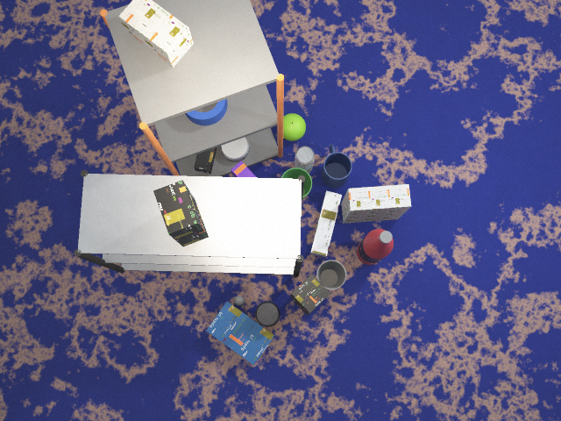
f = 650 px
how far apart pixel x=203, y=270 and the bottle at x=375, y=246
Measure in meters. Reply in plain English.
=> I get 0.51 m.
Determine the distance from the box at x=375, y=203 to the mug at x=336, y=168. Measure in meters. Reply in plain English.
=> It's about 0.26 m.
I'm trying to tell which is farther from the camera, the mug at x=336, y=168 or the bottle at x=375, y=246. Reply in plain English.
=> Looks like the mug.
